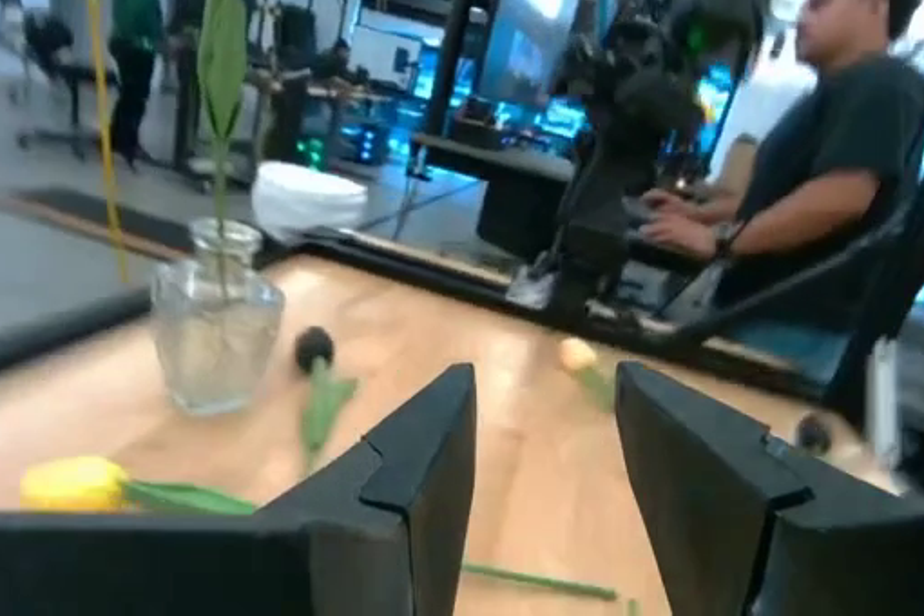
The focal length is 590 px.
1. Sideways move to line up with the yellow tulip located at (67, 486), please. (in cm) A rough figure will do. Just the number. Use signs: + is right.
-22
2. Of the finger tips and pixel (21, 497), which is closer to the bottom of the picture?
pixel (21, 497)
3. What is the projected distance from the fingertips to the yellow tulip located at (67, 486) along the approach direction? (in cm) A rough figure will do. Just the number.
14
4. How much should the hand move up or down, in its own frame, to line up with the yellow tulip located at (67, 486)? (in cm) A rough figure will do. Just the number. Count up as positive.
-13
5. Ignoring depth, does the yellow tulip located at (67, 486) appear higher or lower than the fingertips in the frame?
lower
